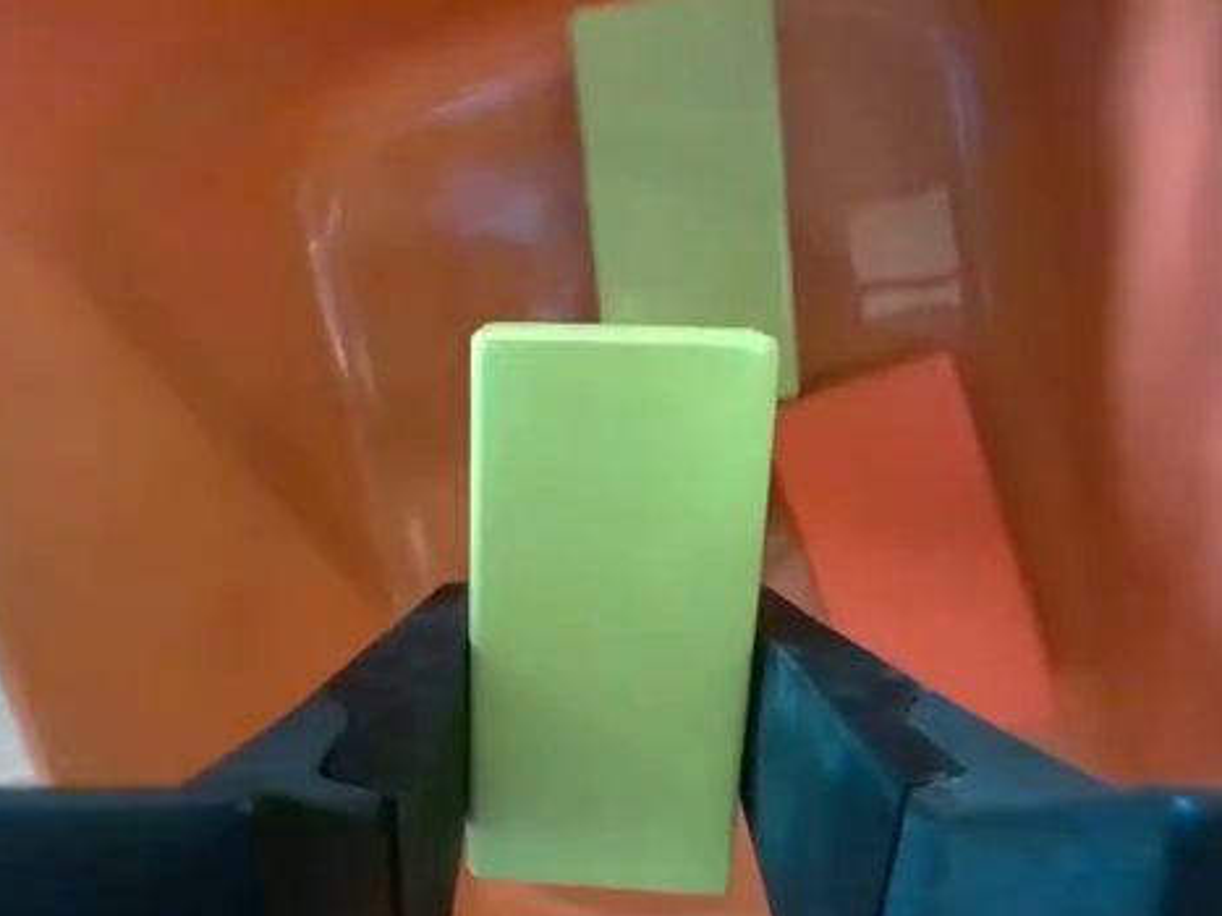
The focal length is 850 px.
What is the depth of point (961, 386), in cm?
13.9
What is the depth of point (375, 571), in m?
0.17
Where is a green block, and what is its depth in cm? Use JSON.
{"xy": [616, 409], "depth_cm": 8.3}
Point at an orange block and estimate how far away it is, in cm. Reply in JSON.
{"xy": [885, 482], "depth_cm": 13.7}
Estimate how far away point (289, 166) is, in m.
0.15
